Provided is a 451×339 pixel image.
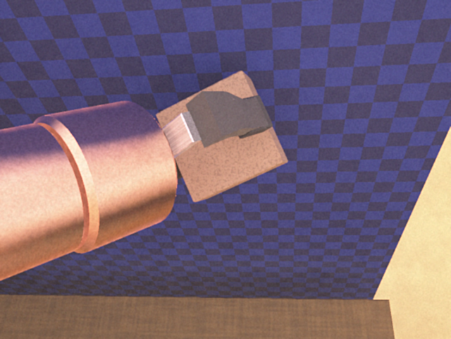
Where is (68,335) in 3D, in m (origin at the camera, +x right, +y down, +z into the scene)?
(-0.187, 0.197, 0.556)

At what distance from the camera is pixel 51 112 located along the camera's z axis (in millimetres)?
376

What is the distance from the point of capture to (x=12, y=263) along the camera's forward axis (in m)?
0.195

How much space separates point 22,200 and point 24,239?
0.055 ft

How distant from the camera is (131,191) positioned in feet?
0.727

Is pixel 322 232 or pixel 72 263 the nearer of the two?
pixel 322 232

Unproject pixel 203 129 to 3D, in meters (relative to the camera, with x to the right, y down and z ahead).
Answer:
(-0.011, -0.020, 0.229)

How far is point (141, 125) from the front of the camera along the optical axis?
23.4 cm

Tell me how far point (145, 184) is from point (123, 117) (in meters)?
0.036

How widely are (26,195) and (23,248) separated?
0.074 feet

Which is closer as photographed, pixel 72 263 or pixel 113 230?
pixel 113 230

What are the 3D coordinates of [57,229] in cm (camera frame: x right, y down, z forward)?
(-7.3, 2.6, 20.2)

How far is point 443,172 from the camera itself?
51.91 inches

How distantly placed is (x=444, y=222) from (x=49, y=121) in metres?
1.221

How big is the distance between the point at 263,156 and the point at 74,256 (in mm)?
412

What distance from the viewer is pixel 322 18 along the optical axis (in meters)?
0.288

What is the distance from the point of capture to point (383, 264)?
1.919ft

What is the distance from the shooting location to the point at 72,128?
0.702 ft

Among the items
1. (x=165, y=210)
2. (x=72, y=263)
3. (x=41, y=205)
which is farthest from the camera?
(x=72, y=263)

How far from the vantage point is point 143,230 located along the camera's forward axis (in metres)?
0.542

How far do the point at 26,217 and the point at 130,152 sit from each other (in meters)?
0.056

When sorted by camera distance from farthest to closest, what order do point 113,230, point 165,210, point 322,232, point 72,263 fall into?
point 72,263 → point 322,232 → point 165,210 → point 113,230

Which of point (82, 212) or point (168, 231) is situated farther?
point (168, 231)
